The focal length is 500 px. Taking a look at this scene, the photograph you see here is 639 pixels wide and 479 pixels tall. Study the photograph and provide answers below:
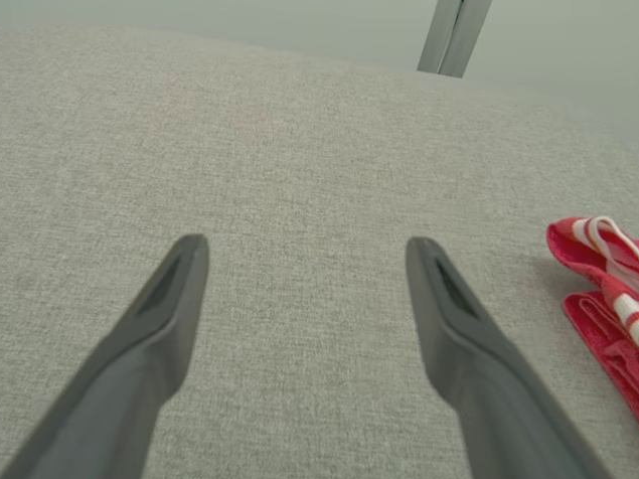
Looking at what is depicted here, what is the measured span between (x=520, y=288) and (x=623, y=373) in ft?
0.181

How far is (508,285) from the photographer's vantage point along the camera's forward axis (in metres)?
0.245

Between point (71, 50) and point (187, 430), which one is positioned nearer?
point (187, 430)

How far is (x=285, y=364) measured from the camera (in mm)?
193

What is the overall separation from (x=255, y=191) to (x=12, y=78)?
205 mm

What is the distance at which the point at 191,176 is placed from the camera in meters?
0.262

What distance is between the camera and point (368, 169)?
0.974 feet

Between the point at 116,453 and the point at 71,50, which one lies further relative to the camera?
the point at 71,50

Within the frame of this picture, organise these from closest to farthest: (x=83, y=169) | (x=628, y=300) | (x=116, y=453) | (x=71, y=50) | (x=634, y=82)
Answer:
(x=116, y=453) < (x=628, y=300) < (x=83, y=169) < (x=71, y=50) < (x=634, y=82)

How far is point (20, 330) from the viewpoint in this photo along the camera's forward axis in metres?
0.182

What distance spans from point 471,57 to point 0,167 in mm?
702

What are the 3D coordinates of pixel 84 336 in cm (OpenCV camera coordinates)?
(-9.1, 3.8, 18.5)

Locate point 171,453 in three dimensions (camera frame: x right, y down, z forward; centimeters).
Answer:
(-5.0, 7.2, 16.4)

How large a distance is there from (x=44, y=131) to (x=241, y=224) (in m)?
0.139

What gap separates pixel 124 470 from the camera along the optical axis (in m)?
0.067

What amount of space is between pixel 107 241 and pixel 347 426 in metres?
0.133

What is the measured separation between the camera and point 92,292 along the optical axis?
199 mm

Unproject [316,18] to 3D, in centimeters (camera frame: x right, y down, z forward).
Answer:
(-0.4, -33.1, 71.9)

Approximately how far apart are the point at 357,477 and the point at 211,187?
157mm

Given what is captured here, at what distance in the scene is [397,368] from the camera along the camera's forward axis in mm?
202

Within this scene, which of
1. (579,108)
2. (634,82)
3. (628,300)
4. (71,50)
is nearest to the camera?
(628,300)

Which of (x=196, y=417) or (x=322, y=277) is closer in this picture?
(x=196, y=417)

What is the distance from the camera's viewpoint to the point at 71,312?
191mm
